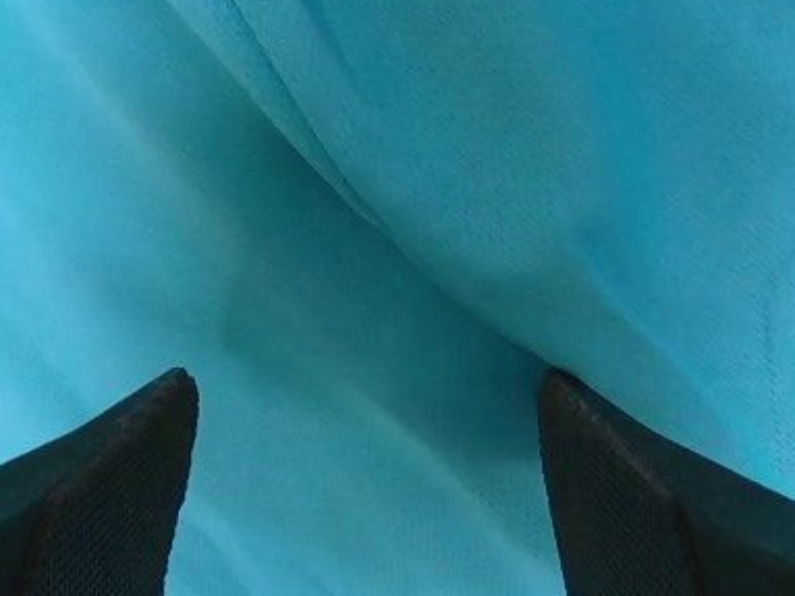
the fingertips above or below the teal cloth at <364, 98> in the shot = Below.
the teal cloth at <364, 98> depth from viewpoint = 0.133 m.
